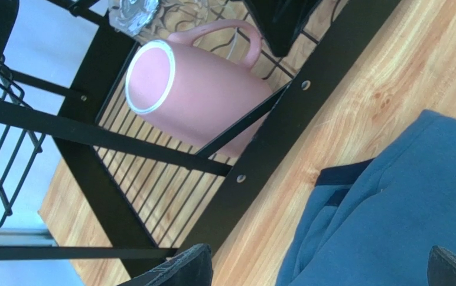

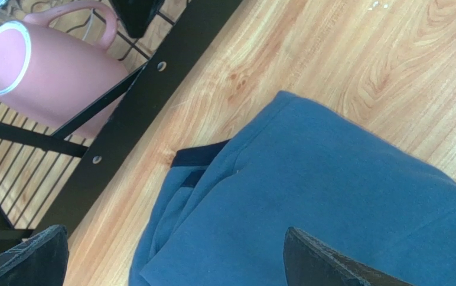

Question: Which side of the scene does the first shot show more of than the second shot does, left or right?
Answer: left

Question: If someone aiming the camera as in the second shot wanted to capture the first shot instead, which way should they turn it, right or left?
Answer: left

